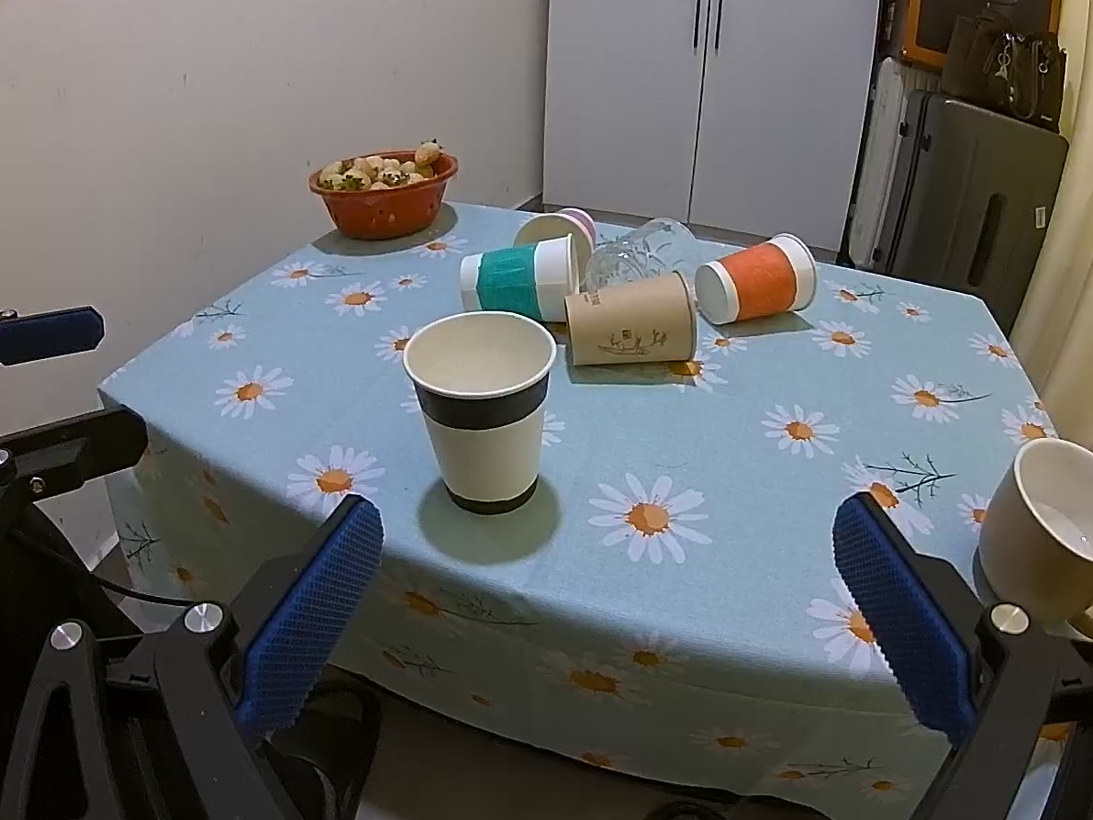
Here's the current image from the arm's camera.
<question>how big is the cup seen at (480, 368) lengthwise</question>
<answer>approximately 105 mm</answer>
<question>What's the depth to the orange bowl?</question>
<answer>approximately 579 mm</answer>
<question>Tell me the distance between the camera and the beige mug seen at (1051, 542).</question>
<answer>approximately 192 mm</answer>
